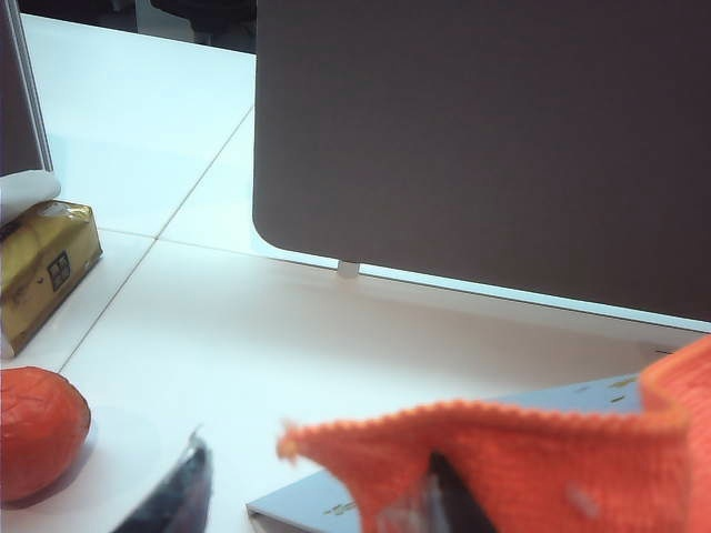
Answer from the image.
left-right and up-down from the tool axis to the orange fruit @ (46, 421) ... left by 16.6 cm, then down by 12.8 cm
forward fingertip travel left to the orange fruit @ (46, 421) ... 13.5 cm
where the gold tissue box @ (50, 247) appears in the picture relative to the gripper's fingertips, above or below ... above
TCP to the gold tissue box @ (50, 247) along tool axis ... 29.4 cm
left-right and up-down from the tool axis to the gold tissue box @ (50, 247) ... left by 24.4 cm, then down by 10.2 cm
